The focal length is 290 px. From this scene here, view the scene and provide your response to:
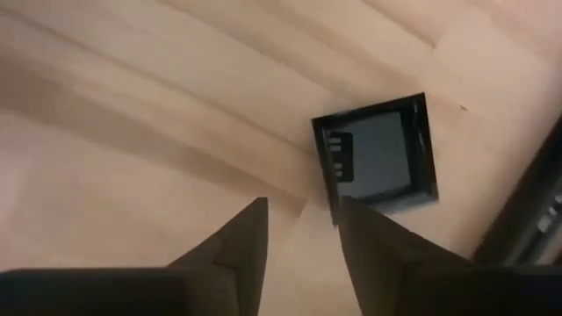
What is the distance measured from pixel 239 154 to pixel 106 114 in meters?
0.078

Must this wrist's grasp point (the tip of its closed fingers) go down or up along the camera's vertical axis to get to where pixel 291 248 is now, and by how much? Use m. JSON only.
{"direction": "down", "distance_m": 0.037}

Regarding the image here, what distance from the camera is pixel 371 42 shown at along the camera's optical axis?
0.532ft

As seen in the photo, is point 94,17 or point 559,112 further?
point 559,112

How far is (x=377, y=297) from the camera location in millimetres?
76

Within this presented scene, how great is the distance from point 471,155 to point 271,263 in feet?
0.466

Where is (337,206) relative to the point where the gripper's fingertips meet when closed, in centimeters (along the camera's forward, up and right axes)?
(6.2, -0.9, 2.4)

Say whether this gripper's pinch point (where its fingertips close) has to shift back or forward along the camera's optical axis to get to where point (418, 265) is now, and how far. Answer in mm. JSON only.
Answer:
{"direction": "back", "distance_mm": 49}

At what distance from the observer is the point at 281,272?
7.18 inches

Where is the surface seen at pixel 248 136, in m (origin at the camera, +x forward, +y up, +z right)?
(0.167, 0.014, -0.018)

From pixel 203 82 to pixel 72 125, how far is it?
78 millimetres

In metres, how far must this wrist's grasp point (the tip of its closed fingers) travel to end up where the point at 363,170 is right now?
0.071

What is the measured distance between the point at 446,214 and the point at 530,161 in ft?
0.204

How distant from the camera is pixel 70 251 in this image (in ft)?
0.567

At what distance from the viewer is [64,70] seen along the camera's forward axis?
156 millimetres

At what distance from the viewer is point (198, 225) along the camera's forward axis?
17.4 cm

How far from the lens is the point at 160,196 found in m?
0.170

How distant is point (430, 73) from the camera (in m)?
0.167

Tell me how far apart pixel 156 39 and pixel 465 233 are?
223 millimetres

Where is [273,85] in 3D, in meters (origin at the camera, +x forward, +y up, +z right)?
(0.163, 0.043, -0.003)

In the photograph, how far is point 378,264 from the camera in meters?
0.074

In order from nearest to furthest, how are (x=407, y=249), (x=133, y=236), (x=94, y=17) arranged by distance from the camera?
(x=407, y=249) < (x=94, y=17) < (x=133, y=236)

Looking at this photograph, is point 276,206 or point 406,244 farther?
point 276,206

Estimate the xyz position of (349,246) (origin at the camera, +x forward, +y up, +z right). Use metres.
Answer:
(0.094, -0.028, 0.023)

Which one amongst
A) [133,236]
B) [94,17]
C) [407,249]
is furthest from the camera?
[133,236]
